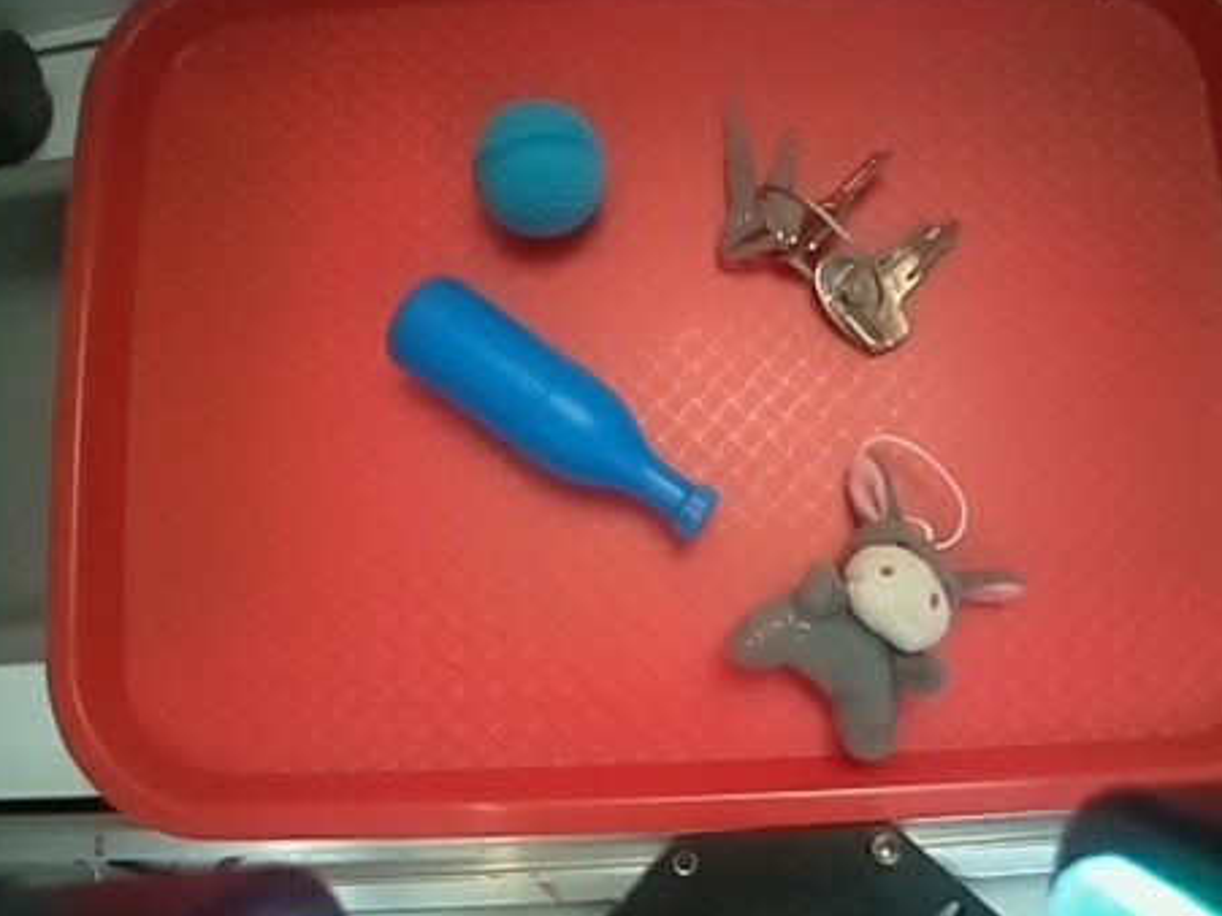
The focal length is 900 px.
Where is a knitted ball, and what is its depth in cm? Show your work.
Position in the image: (537, 166)
Edge pixels: (539, 101), (539, 237)
Span in the image = 237 − 101 = 136 px
Physical span ≈ 3.8 cm
Distance = focal length × physical span ÷ span in the image = 900 × 3.8 ÷ 136 = 25.1 cm
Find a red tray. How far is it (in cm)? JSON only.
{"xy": [131, 391], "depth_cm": 28.2}
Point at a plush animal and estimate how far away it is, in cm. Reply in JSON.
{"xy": [868, 616], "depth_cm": 23.8}
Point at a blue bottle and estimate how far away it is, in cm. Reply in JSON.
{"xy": [537, 407], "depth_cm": 25.4}
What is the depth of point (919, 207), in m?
0.29
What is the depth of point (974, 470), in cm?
27.8
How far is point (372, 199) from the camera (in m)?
0.29
